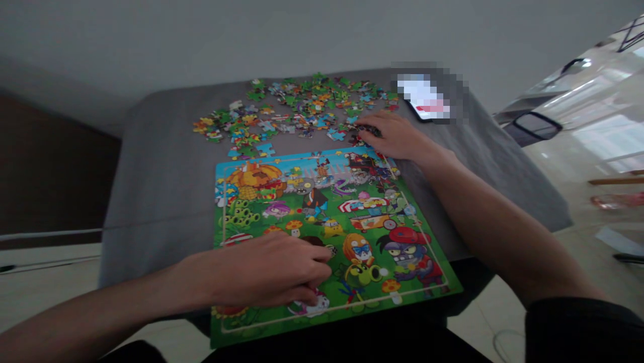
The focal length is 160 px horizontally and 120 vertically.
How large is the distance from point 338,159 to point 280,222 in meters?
0.164

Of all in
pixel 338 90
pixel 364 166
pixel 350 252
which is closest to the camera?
pixel 350 252

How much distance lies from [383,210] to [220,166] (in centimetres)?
27.8

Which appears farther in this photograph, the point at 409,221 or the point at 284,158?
the point at 284,158

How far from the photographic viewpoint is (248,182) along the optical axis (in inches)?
10.06

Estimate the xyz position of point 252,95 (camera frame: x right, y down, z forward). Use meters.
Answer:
(-0.149, -0.233, 0.324)

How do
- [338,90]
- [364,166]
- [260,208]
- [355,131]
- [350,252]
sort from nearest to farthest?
[350,252], [260,208], [364,166], [355,131], [338,90]

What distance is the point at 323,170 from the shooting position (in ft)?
0.892

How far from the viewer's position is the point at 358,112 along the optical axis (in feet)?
1.076

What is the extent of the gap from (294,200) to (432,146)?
221mm

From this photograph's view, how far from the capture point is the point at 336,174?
26.9 centimetres

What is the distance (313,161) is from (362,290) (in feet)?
0.807

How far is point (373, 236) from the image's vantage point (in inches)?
8.89

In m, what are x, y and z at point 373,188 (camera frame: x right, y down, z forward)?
(0.075, 0.014, 0.259)

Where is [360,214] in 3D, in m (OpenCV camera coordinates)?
(0.051, 0.063, 0.241)

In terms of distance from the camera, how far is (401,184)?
10.39 inches

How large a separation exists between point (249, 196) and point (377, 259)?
21.6cm

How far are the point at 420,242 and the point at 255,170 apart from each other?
0.285 meters

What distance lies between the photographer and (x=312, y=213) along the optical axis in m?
0.239

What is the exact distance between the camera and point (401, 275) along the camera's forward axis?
20.5 cm

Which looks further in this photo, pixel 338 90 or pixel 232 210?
pixel 338 90

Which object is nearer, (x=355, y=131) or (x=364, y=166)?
(x=364, y=166)

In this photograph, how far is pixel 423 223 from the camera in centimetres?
23.4
